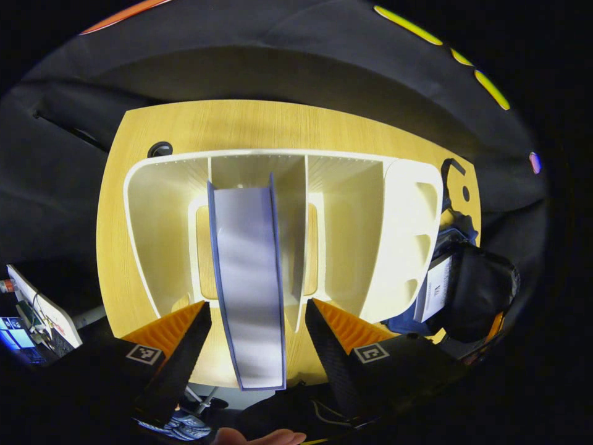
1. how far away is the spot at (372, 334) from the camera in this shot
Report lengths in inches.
That's 3.6 inches.
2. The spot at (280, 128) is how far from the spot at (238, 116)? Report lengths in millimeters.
Straight line: 81 millimeters.
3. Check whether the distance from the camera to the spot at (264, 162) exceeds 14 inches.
No.
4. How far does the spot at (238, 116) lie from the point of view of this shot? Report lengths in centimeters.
It's 28.8 centimeters away.
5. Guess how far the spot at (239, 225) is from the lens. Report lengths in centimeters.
Close to 9.2 centimeters.
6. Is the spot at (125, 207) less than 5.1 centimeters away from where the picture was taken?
No.
